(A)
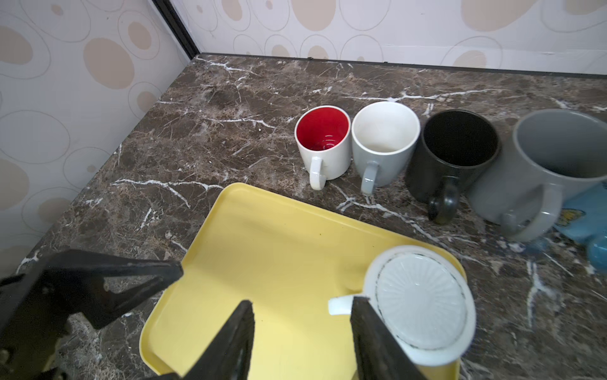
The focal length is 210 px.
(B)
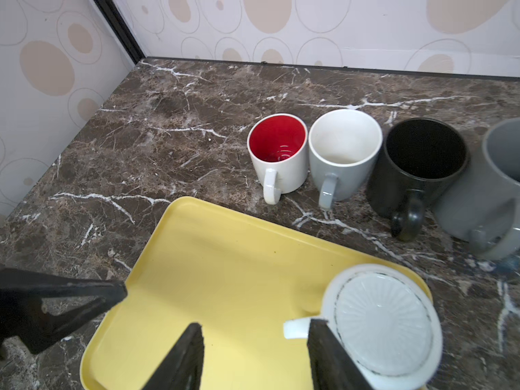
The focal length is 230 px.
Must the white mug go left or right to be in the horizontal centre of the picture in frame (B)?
left
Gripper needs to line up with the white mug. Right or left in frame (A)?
right
